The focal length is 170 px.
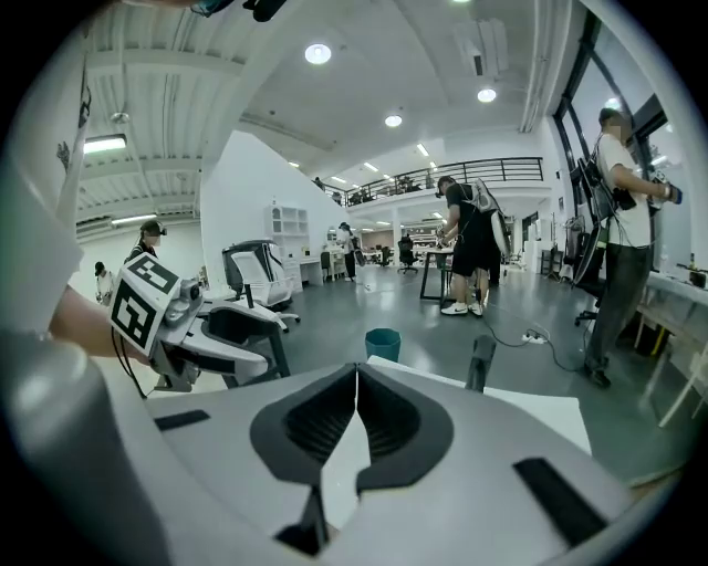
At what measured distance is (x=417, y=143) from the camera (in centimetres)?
519.9

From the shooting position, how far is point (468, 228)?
1505 mm

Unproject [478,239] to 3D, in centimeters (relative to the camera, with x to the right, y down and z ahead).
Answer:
(127.3, -45.1, 149.3)

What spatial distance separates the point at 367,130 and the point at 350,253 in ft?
17.630

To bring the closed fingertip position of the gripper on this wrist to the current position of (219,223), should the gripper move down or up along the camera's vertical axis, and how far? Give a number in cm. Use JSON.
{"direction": "up", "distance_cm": 101.7}

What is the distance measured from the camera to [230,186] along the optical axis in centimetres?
236.0

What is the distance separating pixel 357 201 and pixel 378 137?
2.853 metres

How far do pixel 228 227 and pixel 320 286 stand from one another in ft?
7.670

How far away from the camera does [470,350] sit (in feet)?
3.914

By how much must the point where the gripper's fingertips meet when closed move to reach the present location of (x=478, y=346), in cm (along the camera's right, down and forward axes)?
(24.5, 7.2, 16.6)

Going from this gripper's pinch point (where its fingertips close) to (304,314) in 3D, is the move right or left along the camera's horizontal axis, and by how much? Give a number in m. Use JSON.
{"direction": "left", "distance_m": 0.757}

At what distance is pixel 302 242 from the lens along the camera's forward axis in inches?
158.59

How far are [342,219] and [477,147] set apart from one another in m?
5.495

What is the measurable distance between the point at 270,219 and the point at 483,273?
3944 millimetres

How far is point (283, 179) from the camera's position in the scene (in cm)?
351.1

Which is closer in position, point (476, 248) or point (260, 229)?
point (476, 248)

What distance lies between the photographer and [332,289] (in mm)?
3712

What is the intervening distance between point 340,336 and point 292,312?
1.124 meters

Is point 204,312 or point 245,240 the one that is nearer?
point 204,312

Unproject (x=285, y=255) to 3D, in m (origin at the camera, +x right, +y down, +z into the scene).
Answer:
(-1.630, -0.613, 3.665)

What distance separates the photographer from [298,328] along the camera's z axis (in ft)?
6.378

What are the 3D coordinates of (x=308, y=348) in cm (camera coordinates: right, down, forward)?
(-46.8, 64.3, 152.0)

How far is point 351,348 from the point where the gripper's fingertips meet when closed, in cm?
148.1

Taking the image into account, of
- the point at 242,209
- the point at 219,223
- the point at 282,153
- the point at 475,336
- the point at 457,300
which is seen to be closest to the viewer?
the point at 475,336

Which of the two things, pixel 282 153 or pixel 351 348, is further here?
pixel 282 153

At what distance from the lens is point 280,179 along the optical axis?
3.434m

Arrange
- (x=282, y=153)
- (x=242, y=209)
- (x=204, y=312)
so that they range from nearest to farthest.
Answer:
(x=204, y=312) < (x=242, y=209) < (x=282, y=153)
